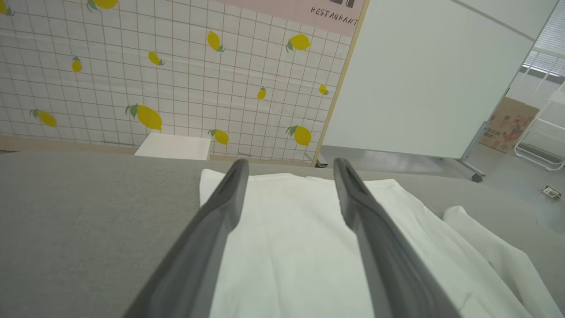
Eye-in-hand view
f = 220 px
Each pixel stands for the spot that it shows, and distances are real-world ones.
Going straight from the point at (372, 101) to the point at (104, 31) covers 42.8 inches.
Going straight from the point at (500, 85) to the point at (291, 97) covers 50.3 inches.
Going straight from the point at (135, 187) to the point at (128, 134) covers 25.5 inches.
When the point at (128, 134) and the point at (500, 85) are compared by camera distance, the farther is the point at (500, 85).
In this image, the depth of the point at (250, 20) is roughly 26.9 inches.
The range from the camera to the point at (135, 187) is 11.2 inches.
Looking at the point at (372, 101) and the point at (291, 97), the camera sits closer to the point at (291, 97).
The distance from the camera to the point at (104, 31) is 24.4 inches.
